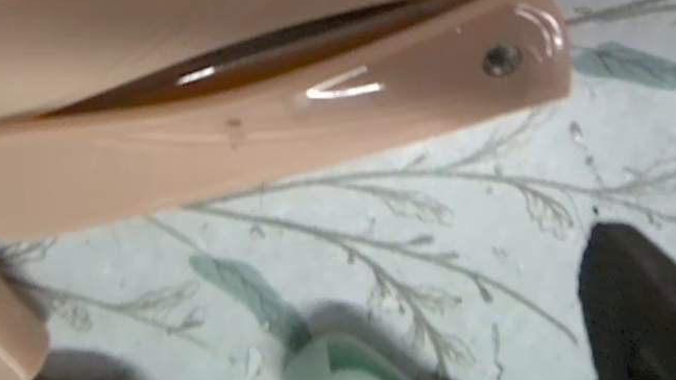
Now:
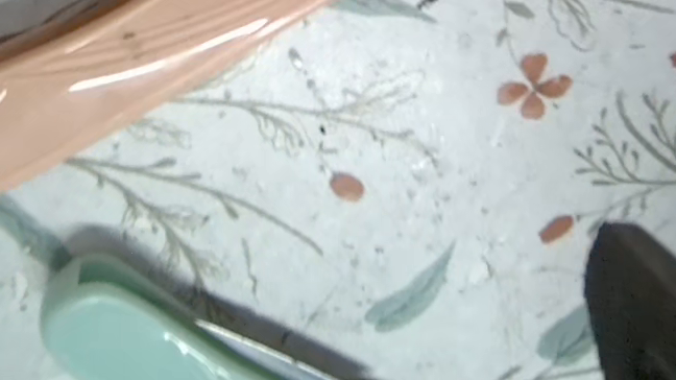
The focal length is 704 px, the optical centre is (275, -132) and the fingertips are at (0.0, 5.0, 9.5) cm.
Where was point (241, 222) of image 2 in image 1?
[494, 306]
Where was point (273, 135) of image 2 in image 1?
[542, 214]
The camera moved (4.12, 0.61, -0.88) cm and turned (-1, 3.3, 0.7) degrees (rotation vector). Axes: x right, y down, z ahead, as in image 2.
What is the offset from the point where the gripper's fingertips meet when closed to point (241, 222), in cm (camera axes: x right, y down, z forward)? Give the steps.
Match in image 1: (494, 306)
Lens distortion: small
With the camera's turn undone = (494, 306) rotated by (1, -3.3, -0.7) degrees = (453, 280)
Disparity in x = 453 - 241 = 212 px
Pixels from centre = 453 - 275 = 178 px
Depth = (focal length * move right - pixels from centre * move ahead) / disparity = (704 * 4.12 - 178 * (-0.88)) / 212 = (2900.48 - (-156.64)) / 212 = 3057.12 / 212 = 14.4 cm
Right of the camera ≈ -0.7 cm
Down from the camera ≈ 6.8 cm
From the fingertips = (right, down, depth) - fingertips = (-0.7, 6.8, 14.4) - (0.0, 5.0, 9.5) = (-0.7, 1.8, 4.9) cm
If I closed now, would that point be between the fingertips? no
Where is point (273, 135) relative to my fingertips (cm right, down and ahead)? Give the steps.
Match in image 1: (542, 214)
Lens distortion: small
With the camera's turn undone = (542, 214) rotated by (1, -3.3, -0.7) degrees = (499, 189)
Disparity in x = 499 - 273 = 226 px
Pixels from centre = 499 - 275 = 224 px
Depth = (focal length * move right - pixels from centre * move ahead) / disparity = (704 * 4.12 - 224 * (-0.88)) / 226 = (2900.48 - (-197.12)) / 226 = 3097.6 / 226 = 13.7 cm
Right of the camera ≈ 0.0 cm
Down from the camera ≈ 4.9 cm
From the fingertips = (right, down, depth) - fingertips = (0.0, 4.9, 13.7) - (0.0, 5.0, 9.5) = (0.0, -0.1, 4.2) cm
If I closed now, would that point be between the fingertips? no
